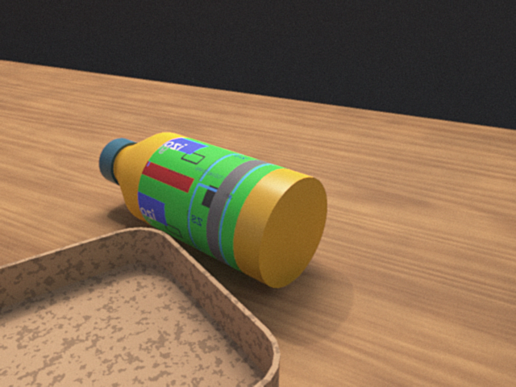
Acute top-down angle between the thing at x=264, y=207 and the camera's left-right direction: 40 degrees
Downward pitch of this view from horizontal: 26 degrees
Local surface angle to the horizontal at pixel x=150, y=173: 56 degrees
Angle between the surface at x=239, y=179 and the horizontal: 27 degrees
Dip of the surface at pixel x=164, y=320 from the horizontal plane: 0 degrees
